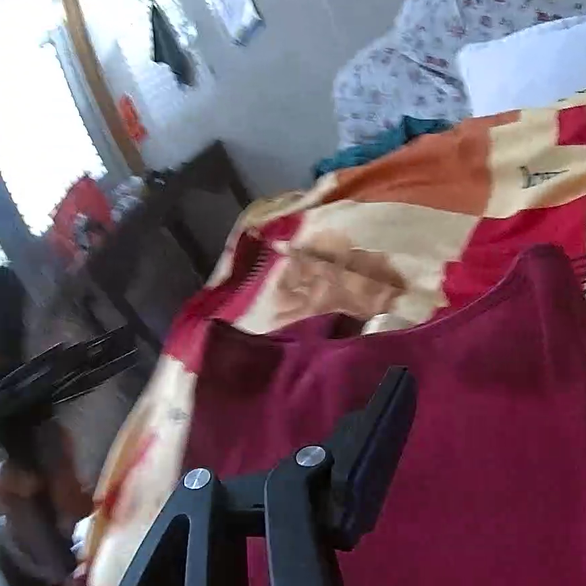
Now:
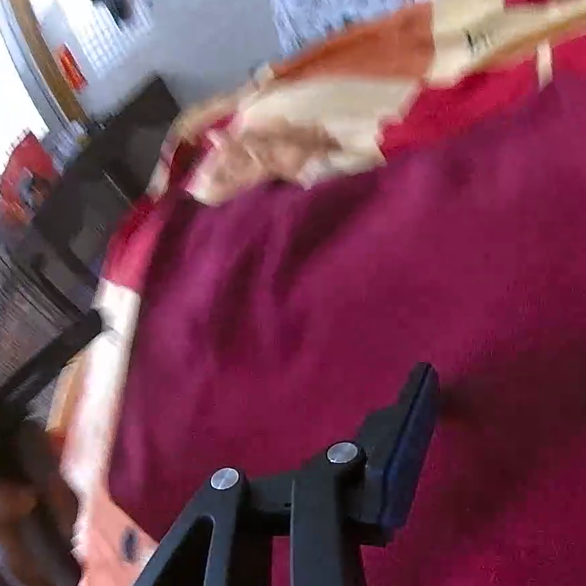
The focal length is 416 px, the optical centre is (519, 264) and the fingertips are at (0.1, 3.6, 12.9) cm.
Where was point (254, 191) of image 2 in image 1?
[315, 327]
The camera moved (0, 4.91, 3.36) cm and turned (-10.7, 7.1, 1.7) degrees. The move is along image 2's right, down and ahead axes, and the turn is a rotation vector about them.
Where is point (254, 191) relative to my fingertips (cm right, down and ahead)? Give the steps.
Same point in image 1: (315, 327)
Lens distortion: too large to triangulate
Depth ≈ 22.5 cm
Right of the camera ≈ -17.1 cm
Down from the camera ≈ -4.7 cm
Offset = (right, down, depth) - fingertips = (-17.1, -4.7, 22.5) - (0.1, 3.6, 12.9) = (-17.2, -8.3, 9.6) cm
If I closed now, would that point be between the fingertips? no
